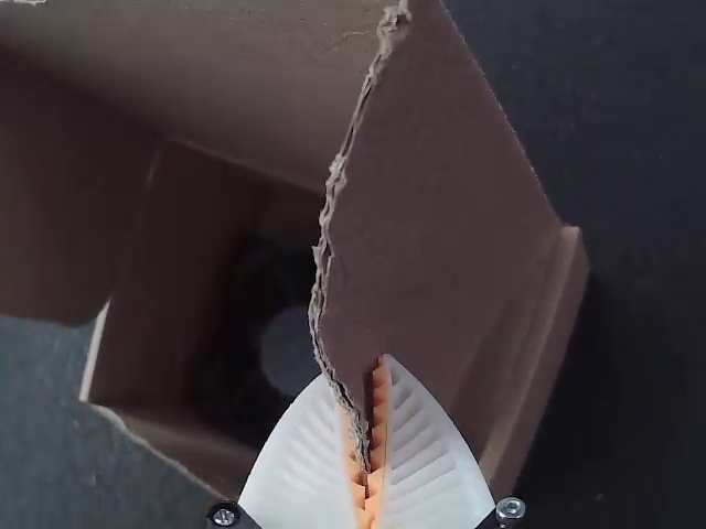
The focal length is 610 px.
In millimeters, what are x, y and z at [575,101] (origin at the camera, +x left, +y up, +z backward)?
(-101, 83, -261)

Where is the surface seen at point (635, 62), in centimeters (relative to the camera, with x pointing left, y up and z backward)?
(-13.4, 10.5, -25.0)

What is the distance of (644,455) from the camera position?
22.4 centimetres

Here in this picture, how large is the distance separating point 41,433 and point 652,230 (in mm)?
420

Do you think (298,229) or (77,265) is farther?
(298,229)

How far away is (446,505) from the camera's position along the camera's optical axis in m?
0.107

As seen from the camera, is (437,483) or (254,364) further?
(254,364)

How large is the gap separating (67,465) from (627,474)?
35.6 centimetres

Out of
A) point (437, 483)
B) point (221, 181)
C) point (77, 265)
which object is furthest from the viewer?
point (221, 181)

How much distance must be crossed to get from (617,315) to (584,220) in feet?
0.147

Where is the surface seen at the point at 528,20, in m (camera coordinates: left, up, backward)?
(-0.086, 0.133, -0.277)

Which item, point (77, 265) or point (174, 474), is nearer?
point (77, 265)

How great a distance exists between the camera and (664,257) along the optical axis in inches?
9.22

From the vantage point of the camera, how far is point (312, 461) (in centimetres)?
11.9

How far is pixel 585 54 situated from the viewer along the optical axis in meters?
0.262

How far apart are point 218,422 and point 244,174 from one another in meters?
0.128

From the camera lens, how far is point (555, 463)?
24.1 cm

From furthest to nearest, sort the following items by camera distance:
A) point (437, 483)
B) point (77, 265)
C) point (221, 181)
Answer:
point (221, 181) → point (77, 265) → point (437, 483)

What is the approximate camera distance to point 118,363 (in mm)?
263

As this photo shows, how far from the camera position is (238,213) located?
300mm

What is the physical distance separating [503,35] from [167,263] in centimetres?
20.2

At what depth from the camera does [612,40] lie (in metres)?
0.257

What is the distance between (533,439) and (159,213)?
0.631 ft
